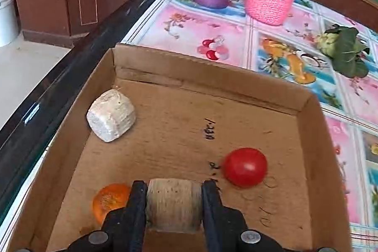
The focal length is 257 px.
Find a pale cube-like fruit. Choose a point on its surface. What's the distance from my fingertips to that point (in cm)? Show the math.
Where the fingertips would meet: at (174, 187), depth ≈ 13.1 cm
Pale cube-like fruit: at (111, 115), depth ≈ 18.5 cm
Ahead = object depth - fingertip depth = 18.5 - 13.1 = 5.4 cm
Right of the fingertips ≈ -4.6 cm
Down from the fingertips ≈ -3.8 cm
Straight-line distance = √(ahead² + right² + down²) = √(5.4² + (-4.6)² + (-3.8)²) = 8.0 cm
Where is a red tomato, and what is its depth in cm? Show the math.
Pixel: (245, 167)
Edges: (222, 174), (267, 162)
Apparent size = √((267 - 222)² + (174 - 162)²) = 47 px
True size ≈ 3.5 cm
Distance = focal length × true size / apparent size = 257 × 3.5 / 47 = 19.1 cm
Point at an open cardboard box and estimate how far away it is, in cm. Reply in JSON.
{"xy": [313, 132], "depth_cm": 21.7}
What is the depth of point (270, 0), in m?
0.359
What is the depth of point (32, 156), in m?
0.188
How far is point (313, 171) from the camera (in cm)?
20.2
